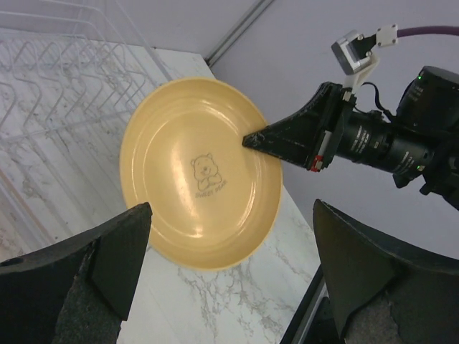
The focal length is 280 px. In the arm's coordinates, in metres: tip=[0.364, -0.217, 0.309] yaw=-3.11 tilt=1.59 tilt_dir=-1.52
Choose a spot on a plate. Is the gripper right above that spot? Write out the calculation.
Plate: at (211, 189)
Spot straight below the gripper: (67, 319)
Offset right in the picture ≈ 0.061 m
Offset up in the picture ≈ 0.109 m
Picture right, in the arm's axes = (cos(yaw), sin(yaw)) = (cos(-3.11), sin(-3.11)) = (-1.000, -0.032)
Picture up, in the arm's axes = (-sin(yaw), cos(yaw)) = (0.032, -1.000)
Move = offset right · picture right + offset up · picture up = 0.061 · (-1.000, -0.032) + 0.109 · (0.032, -1.000) = (-0.058, -0.111) m
Target = tip + move = (0.364, -0.217) + (-0.058, -0.111) = (0.306, -0.328) m
Length of the move = √((-0.058)² + (-0.111)²) = 0.125 m
Lined up (within 0.02 m)? 0.125 ≥ 0.02, so no
